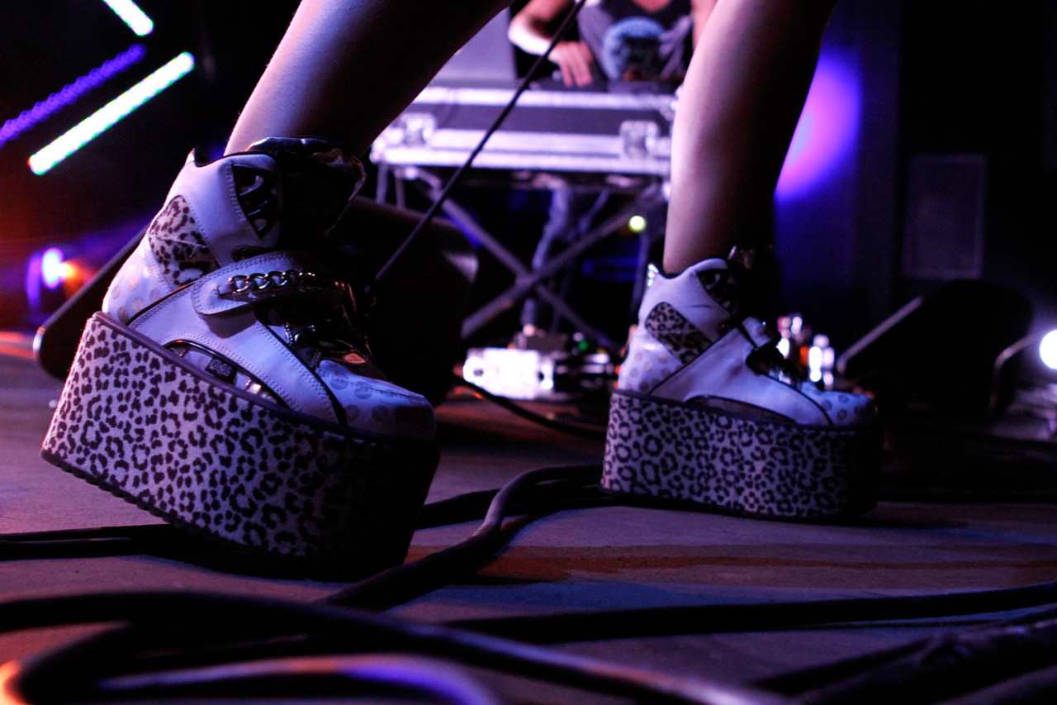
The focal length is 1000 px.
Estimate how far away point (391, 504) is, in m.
0.636
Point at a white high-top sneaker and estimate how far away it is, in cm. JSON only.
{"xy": [248, 373], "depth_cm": 65.2}
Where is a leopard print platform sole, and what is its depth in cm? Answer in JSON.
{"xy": [234, 459], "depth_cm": 63.2}
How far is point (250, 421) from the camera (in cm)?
63.2
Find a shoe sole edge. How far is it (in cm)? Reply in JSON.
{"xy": [739, 460], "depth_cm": 93.4}
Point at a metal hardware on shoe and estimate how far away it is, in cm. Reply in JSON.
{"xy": [272, 282], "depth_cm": 66.3}
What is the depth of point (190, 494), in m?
0.638
